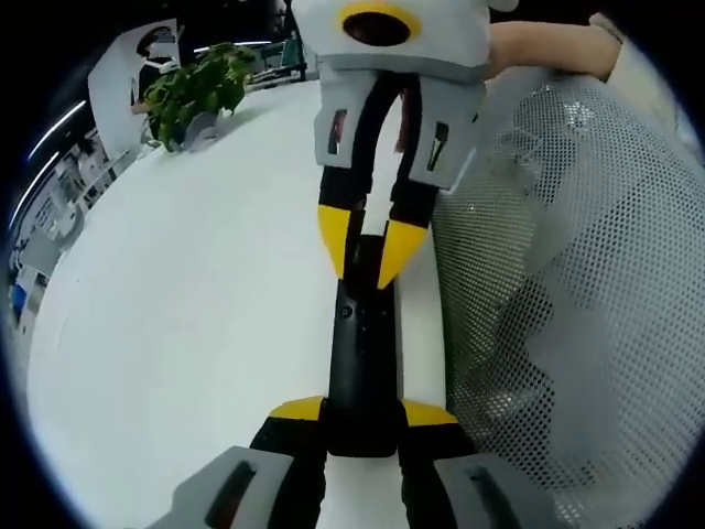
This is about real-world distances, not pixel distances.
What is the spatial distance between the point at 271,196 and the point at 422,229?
19.5cm

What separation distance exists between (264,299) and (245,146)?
35.7 cm

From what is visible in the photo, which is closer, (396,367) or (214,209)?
(396,367)

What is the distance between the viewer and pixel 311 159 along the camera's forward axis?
0.937 ft

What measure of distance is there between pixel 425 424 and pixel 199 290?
7.81 inches

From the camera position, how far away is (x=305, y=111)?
451mm

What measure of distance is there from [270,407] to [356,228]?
123 mm

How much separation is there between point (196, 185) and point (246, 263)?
22.9 centimetres

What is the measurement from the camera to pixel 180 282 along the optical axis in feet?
0.564

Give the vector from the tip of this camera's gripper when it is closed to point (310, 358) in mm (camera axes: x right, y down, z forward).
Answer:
(-33, -3, 17)

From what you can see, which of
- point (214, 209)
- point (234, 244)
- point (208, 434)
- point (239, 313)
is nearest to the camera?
point (208, 434)

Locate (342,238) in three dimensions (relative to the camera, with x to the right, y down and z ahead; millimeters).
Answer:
(-13, -26, 130)

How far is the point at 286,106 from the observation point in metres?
0.510

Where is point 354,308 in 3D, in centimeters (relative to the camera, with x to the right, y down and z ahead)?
(-0.7, 1.5, 14.5)

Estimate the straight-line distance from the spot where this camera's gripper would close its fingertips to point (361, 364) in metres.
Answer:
0.006

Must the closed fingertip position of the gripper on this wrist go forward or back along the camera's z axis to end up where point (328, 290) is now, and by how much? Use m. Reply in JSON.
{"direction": "forward", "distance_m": 0.045}

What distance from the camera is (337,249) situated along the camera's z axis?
0.134m

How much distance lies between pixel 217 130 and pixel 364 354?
641 mm

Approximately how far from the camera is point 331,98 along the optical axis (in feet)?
0.308

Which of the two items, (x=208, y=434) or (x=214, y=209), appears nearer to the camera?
(x=208, y=434)

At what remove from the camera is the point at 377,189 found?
241mm

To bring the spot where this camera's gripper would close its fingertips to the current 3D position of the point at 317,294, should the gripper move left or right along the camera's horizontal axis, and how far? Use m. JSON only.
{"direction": "left", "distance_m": 0.032}

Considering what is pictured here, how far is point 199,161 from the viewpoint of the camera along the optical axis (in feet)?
1.075

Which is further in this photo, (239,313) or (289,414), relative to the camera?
(239,313)

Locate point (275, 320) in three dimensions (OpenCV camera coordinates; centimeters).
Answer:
(-6.3, 2.5, 15.6)

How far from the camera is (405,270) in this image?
17.9 centimetres

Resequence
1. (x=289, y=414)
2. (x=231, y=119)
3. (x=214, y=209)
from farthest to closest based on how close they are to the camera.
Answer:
(x=231, y=119)
(x=214, y=209)
(x=289, y=414)
